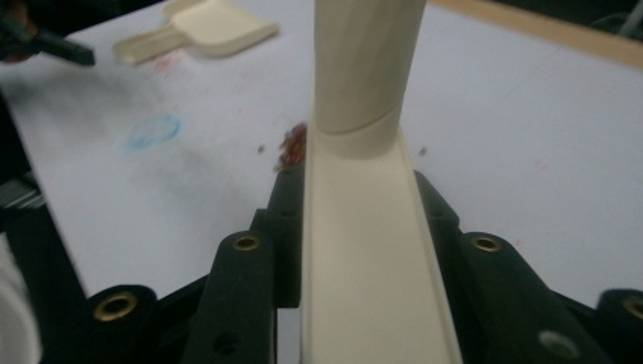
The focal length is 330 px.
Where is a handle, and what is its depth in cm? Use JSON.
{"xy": [146, 46], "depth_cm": 40.6}
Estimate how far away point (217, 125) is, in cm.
32.3
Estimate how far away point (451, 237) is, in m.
0.078
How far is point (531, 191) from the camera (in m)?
0.248
